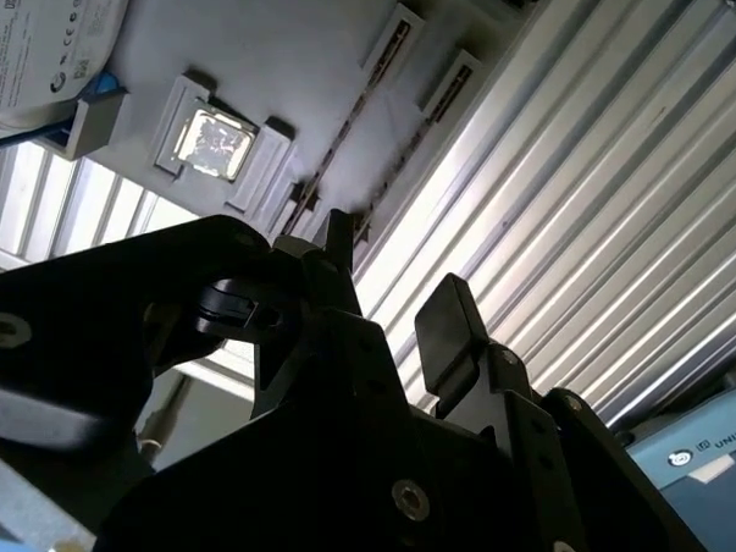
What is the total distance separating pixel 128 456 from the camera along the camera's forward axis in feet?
0.224

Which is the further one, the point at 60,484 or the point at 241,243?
the point at 241,243

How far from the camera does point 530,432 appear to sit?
0.088 m

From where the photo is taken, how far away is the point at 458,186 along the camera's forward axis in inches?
11.37

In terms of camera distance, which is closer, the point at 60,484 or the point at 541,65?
the point at 60,484

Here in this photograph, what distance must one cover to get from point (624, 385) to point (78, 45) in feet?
1.314

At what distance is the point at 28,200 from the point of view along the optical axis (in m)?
0.298

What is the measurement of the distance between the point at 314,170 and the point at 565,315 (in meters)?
0.197

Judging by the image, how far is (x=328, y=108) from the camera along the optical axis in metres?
0.261

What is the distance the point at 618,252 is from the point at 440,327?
0.719 ft

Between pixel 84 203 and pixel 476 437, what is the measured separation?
0.965ft

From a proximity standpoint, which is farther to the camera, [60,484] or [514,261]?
[514,261]

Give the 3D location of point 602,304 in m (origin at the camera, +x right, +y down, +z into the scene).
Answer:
(0.161, 0.020, 0.327)

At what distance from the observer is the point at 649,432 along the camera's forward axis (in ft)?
1.131

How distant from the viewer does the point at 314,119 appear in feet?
0.864

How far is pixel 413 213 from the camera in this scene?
0.977ft

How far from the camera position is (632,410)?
373 mm

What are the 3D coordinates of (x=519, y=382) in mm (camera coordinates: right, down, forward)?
(36, 25, 113)

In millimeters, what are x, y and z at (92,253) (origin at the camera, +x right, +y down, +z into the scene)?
(-49, -4, 85)

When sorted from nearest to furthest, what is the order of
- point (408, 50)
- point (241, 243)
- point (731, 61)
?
1. point (241, 243)
2. point (408, 50)
3. point (731, 61)

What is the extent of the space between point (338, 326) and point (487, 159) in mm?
218

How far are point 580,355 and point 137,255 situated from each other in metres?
0.331

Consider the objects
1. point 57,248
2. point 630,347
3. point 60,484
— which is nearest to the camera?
point 60,484
